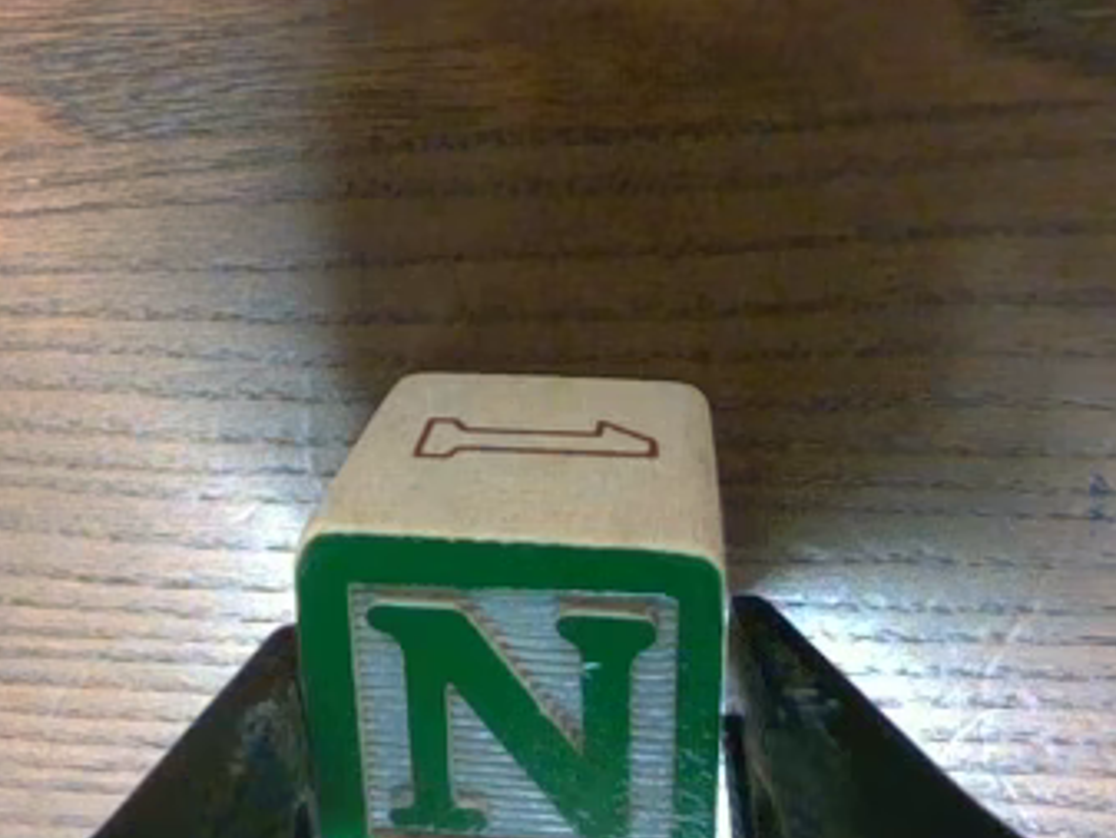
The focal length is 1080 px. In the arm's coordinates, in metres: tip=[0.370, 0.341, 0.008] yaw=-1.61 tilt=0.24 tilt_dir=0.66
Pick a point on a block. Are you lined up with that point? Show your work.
Block: pixel (511, 544)
Spot straight below the gripper: (493, 707)
Gap right in the picture ≈ 0.004 m
Gap up in the picture ≈ 0.023 m
Picture right, in the arm's axes = (cos(yaw), sin(yaw)) = (cos(-1.61), sin(-1.61)) = (-0.039, -0.999)
Picture up, in the arm's axes = (-sin(yaw), cos(yaw)) = (0.999, -0.039)
Move = gap right * picture right + gap up * picture up = 0.004 * (-0.039, -0.999) + 0.023 * (0.999, -0.039) = (0.023, -0.005) m
Target = tip + move = (0.370, 0.341) + (0.023, -0.005) = (0.393, 0.336) m
Length of the move = sqrt(0.023^2 + (-0.005)^2) = 0.024 m
Lined up (within 0.02 m)? 0.024 >= 0.02, so no
